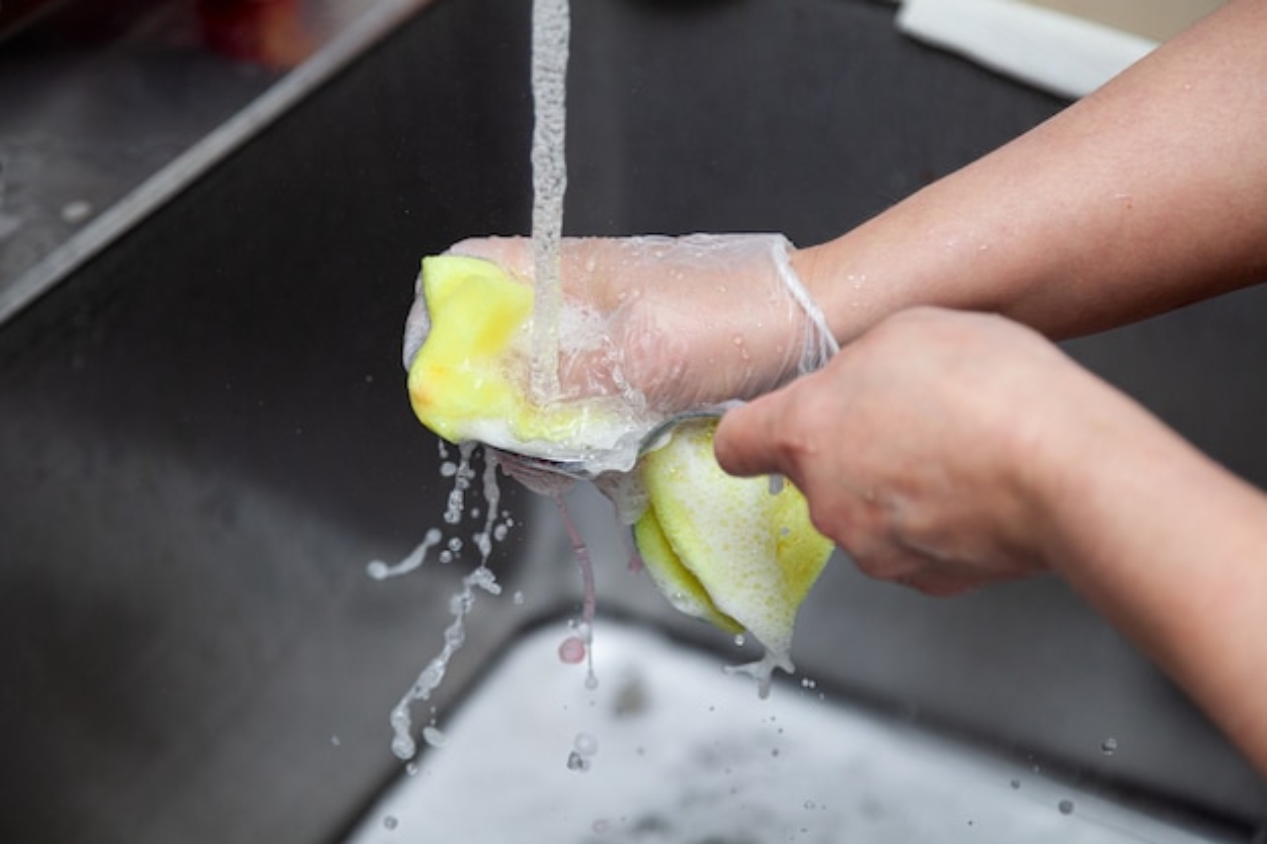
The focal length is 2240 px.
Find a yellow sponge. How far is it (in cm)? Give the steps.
Pixel: (681, 478)
Edge pixels: (426, 300), (798, 604)
Size in pixels = sqrt((798 - 426)^2 + (604 - 300)^2) = 480 px
Real size: about 21.0 cm
Distance = focal length * real size / size in pixels = 2240 * 21.0 / 480 = 98.0 cm
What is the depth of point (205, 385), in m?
1.079
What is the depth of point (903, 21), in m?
1.179
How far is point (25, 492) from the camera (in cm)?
98.1
